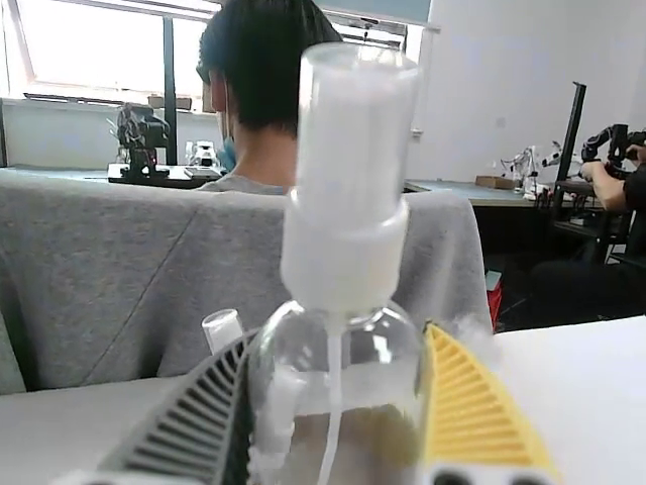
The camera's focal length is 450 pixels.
Compute the norm of the vector from the point at <631, 451> to the bare white wall at <495, 82>.
[A] 2.06 meters
[B] 2.90 meters
Answer: [B] 2.90 meters
How far off is the bare white wall at <495, 82> from whoever took this picture?
[A] 1.51 meters
[B] 2.87 meters
[C] 0.79 meters
Answer: [B] 2.87 meters
need distance the point at <294, 21> to the point at <260, 97>
[A] 0.14 meters
[B] 0.08 meters
[C] 0.05 meters
Answer: [B] 0.08 meters
What's the difference between how far the point at <260, 97> is and how far the point at <631, 433> is from the camera?
[A] 0.11 meters
[B] 0.06 meters
Answer: [A] 0.11 meters
